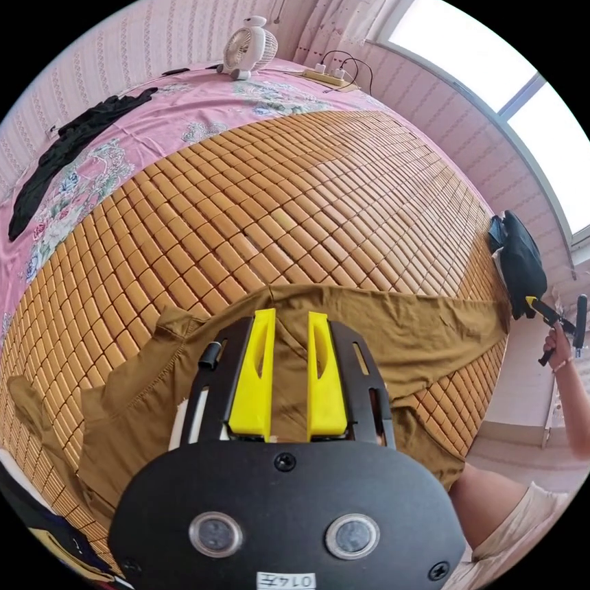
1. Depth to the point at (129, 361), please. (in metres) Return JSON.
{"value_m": 0.191}
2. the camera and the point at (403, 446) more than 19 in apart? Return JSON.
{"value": false}
